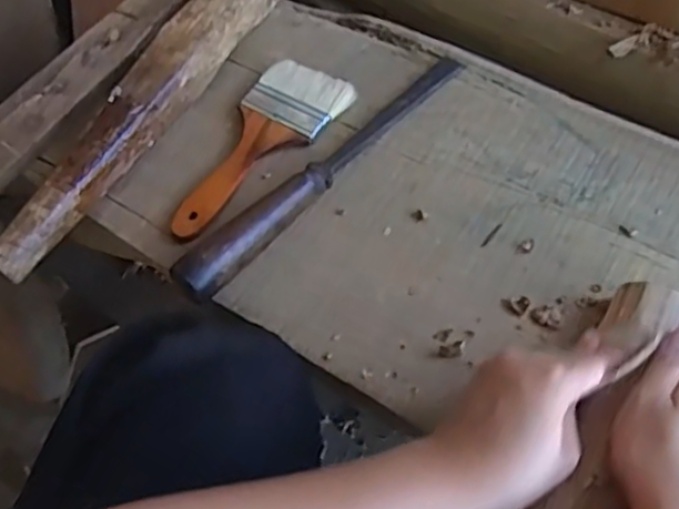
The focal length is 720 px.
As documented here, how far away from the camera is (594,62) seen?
74.8cm

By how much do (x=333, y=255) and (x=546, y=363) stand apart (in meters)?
0.19

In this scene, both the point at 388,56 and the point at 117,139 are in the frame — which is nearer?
the point at 117,139

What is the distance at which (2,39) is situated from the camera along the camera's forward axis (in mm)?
780

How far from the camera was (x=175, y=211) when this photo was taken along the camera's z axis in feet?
1.78

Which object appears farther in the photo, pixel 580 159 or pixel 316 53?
pixel 316 53

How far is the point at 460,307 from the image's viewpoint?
0.51 meters

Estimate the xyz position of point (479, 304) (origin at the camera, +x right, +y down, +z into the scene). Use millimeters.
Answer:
(97, 34, 505)

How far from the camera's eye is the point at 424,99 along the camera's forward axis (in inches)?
23.05

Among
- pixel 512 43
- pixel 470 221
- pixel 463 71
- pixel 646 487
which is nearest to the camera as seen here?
pixel 646 487

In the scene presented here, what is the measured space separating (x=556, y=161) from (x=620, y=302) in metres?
0.13

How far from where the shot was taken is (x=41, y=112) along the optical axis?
0.58m

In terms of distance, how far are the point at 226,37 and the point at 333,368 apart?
28.7 centimetres

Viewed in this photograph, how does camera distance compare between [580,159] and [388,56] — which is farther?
[388,56]

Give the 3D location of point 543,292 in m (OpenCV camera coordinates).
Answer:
(0.140, 0.026, 0.504)

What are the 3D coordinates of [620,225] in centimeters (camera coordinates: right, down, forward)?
(20.2, -2.1, 52.6)

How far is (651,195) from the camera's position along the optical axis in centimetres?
53.6

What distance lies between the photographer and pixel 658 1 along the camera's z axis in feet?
2.37

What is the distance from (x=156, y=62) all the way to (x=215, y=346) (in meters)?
0.24

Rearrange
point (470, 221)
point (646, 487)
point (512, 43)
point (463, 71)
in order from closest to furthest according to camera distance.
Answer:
point (646, 487) < point (470, 221) < point (463, 71) < point (512, 43)

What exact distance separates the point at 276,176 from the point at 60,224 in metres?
0.17

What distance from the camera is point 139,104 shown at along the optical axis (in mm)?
544

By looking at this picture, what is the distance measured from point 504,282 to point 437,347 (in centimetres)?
6.9
